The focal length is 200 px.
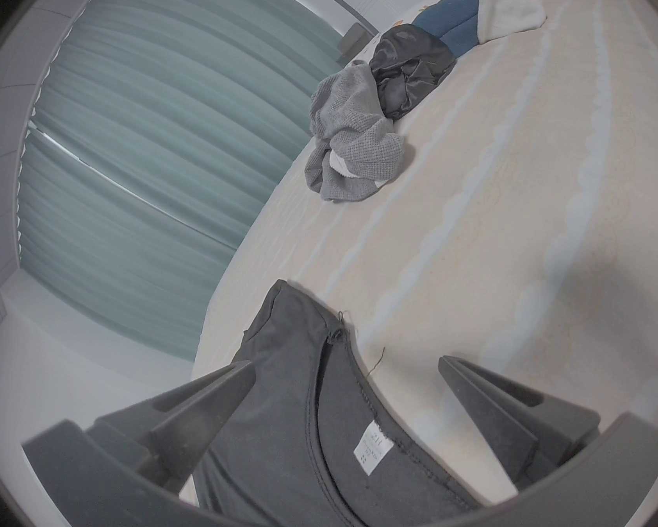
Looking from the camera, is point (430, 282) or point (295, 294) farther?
point (295, 294)

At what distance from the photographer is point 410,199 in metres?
0.167

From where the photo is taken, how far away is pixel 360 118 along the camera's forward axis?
0.611ft

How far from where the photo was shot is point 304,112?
1.131 m

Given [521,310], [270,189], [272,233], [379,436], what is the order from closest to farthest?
[521,310], [379,436], [272,233], [270,189]

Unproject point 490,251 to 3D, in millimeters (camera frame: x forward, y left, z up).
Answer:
(94, -92, 7)

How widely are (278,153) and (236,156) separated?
0.906 ft

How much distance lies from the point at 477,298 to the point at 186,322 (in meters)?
2.288

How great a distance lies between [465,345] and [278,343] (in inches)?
7.93

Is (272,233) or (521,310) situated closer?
(521,310)

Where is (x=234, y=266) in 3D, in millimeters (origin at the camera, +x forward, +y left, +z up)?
(897, 439, -12)

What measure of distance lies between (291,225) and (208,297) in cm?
163.6

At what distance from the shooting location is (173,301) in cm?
157.3

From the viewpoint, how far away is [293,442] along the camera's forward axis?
14.0 centimetres

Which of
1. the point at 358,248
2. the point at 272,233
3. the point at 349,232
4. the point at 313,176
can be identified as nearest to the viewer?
the point at 358,248

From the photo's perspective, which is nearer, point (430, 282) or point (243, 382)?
point (243, 382)

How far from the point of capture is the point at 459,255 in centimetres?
11.0

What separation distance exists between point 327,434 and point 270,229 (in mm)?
544

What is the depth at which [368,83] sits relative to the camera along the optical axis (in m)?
0.218

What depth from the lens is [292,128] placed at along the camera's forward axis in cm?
117.1

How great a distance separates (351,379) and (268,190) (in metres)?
1.420

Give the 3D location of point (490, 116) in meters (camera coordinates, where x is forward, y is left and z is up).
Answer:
(0.122, -0.144, 0.133)

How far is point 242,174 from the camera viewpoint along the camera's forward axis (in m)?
1.242
